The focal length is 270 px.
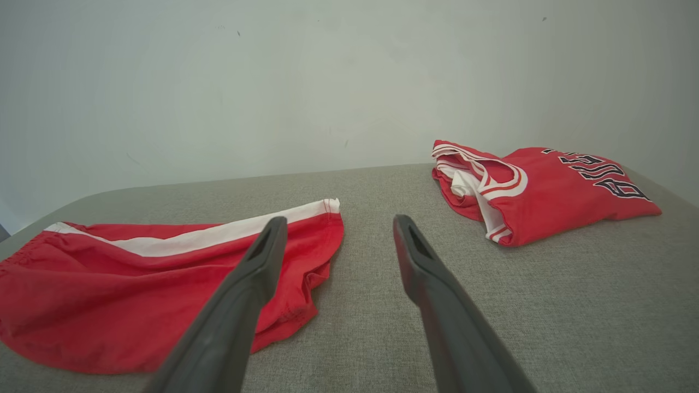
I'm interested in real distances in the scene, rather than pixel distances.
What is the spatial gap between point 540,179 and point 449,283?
0.849 ft

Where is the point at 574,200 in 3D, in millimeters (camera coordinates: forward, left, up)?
(243, -208, -6)

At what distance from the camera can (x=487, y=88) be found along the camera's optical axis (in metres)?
0.486

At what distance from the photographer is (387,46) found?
1.545 feet

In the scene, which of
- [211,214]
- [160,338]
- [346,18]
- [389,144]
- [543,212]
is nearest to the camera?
[160,338]

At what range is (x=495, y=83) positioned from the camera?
48.0cm

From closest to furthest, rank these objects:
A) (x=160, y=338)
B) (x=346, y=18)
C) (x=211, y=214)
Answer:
(x=160, y=338)
(x=211, y=214)
(x=346, y=18)

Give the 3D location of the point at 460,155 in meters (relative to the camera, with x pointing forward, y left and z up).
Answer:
(0.325, -0.134, 0.047)

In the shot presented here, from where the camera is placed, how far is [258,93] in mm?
531

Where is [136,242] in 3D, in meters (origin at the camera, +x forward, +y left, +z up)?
(0.249, 0.202, -0.047)

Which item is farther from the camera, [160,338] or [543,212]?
[543,212]

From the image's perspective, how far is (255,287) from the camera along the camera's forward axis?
0.252 ft

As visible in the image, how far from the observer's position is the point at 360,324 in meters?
0.189

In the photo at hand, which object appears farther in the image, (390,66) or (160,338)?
(390,66)

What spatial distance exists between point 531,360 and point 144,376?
25.4cm

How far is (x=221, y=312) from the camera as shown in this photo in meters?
0.065

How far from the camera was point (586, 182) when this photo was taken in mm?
266

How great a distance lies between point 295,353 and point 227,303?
137 millimetres

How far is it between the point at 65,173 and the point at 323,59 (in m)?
0.755

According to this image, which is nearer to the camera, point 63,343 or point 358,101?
point 63,343

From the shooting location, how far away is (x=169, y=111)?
0.568 meters

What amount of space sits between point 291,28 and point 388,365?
20.51 inches

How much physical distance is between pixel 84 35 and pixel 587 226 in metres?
0.880
